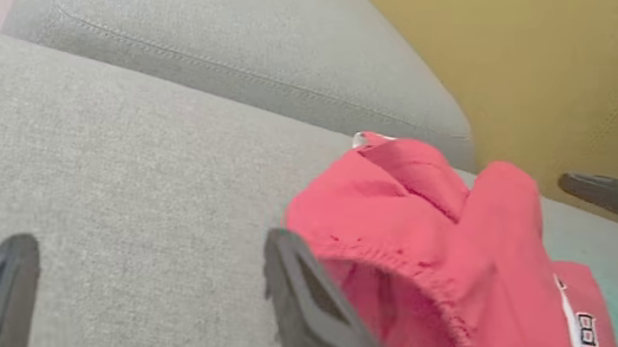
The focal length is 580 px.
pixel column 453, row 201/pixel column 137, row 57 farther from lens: pixel column 137, row 57
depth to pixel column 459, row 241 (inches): 11
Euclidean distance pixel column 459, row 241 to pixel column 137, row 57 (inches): 15
